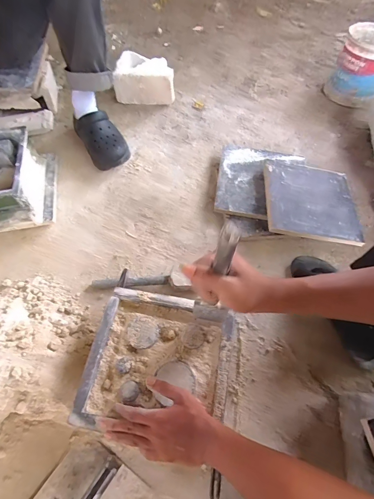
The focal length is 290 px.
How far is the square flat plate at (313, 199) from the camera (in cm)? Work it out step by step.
Opposite edges: (266, 162), (363, 244)
Actual size ~ 34.8 cm
Size in the image = sqrt((363 - 266)**2 + (244 - 162)**2) = 127 px
Distance from the camera = focal length * actual size / size in the image = 290 * 34.8 / 127 = 79.5 cm
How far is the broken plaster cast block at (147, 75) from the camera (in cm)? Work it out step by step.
Opposite edges: (112, 77), (174, 77)
Actual size ~ 21.7 cm
Size in the image = 174 - 112 = 62 px
Distance from the camera = focal length * actual size / size in the image = 290 * 21.7 / 62 = 101.5 cm
